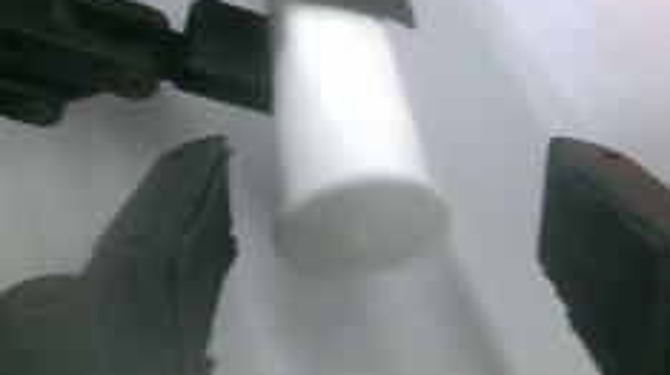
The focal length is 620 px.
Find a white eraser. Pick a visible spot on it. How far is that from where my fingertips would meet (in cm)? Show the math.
Where the fingertips would meet: pixel (380, 178), depth ≈ 11.2 cm
White eraser: pixel (365, 216), depth ≈ 9.8 cm
Ahead = object depth - fingertip depth = 9.8 - 11.2 = -1.4 cm
Right of the fingertips ≈ -0.3 cm
Down from the fingertips ≈ 0.5 cm
Distance = sqrt(ahead^2 + right^2 + down^2) = sqrt((-1.4)^2 + (-0.3)^2 + 0.5^2) = 1.5 cm
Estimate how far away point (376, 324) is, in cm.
15.5
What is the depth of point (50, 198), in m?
0.17
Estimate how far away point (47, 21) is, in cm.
11.8
